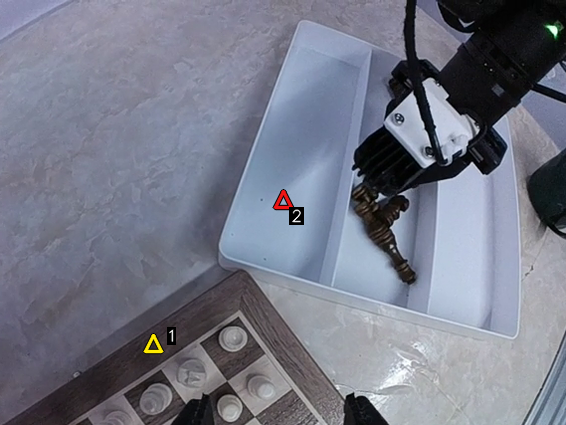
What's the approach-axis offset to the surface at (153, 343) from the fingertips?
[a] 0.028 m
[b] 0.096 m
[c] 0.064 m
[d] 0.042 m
[b]
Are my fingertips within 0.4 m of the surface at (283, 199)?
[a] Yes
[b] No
[a]
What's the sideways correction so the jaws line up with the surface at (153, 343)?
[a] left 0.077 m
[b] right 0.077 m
[a]
